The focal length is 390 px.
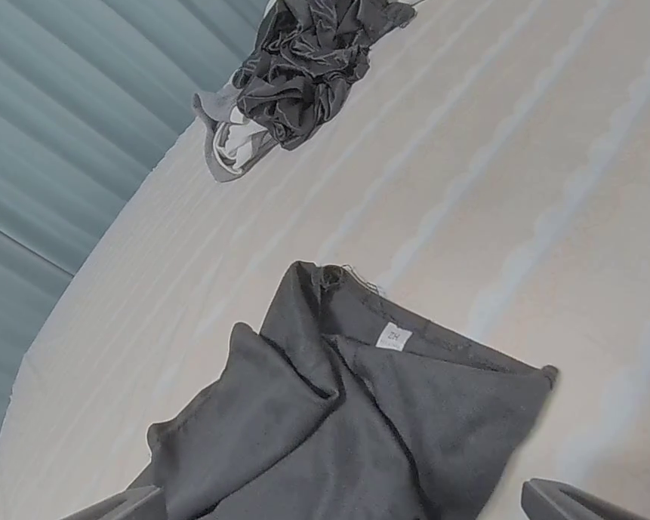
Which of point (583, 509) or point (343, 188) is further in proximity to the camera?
point (343, 188)

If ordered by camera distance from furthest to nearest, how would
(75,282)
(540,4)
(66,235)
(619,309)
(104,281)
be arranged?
(66,235), (75,282), (104,281), (540,4), (619,309)

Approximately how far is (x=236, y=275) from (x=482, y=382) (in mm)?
281

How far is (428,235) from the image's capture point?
0.801ft

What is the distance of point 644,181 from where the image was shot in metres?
0.162

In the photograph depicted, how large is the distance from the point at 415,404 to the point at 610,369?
0.286ft

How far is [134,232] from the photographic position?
89.7cm

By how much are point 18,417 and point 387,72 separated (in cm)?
119.4

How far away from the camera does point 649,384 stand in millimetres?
119

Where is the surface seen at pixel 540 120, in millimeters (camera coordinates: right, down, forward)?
(142, -95, 234)

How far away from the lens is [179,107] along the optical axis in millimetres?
1537

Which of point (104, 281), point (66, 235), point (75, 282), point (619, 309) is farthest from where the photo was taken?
point (66, 235)

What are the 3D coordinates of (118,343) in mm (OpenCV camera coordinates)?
(-310, 120, 536)

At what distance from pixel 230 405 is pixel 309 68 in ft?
1.359

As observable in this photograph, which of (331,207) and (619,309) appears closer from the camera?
(619,309)

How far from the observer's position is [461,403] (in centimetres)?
15.8

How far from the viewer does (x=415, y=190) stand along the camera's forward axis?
0.916 feet

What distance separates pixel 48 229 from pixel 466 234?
1.789 meters

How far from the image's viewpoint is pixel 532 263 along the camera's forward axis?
183mm

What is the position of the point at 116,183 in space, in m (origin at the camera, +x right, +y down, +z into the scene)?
(-0.879, -0.334, 1.544)

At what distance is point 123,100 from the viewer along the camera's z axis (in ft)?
4.689

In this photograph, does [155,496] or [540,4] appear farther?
[540,4]

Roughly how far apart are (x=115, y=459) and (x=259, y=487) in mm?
264
